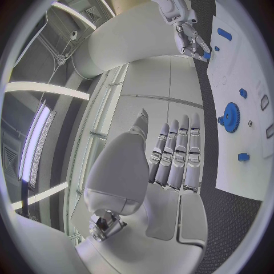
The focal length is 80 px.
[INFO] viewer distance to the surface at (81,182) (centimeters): 163
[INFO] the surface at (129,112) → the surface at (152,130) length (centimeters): 44
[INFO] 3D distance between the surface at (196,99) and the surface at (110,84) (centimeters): 221
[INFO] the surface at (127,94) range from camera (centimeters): 129
